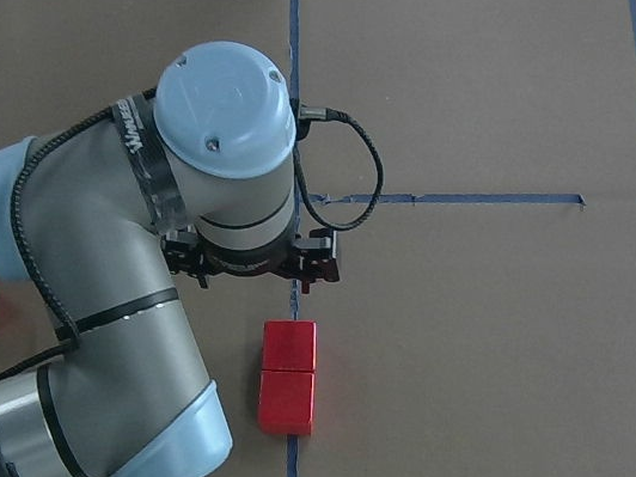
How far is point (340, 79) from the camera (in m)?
0.948
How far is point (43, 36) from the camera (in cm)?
96.9
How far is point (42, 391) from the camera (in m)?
0.471
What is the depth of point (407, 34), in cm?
97.5
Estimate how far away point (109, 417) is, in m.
0.467
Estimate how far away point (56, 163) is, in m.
0.467
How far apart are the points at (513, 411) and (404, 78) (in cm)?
39.7
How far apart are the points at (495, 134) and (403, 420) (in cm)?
34.1
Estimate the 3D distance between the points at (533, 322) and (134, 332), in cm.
50.2
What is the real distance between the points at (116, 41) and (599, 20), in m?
0.566
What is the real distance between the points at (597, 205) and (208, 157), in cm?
56.9
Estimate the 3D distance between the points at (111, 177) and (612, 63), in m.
0.708
